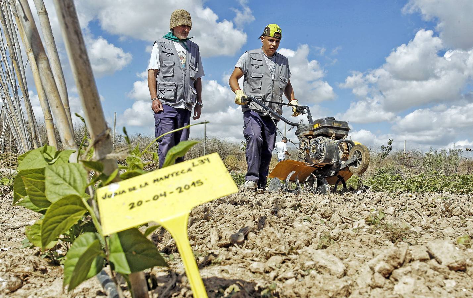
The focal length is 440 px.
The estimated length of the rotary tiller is 1.42 m.
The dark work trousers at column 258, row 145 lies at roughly 4.62 m from the camera.
